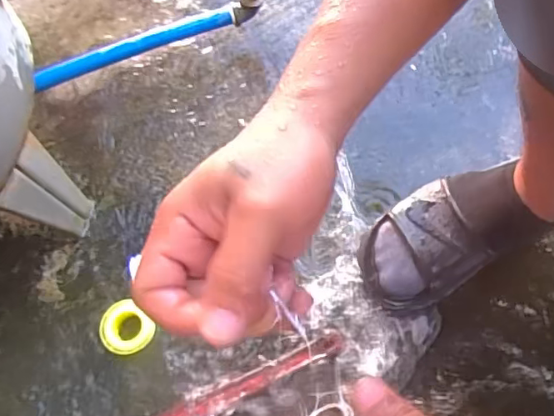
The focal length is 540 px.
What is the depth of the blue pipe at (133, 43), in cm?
63.3
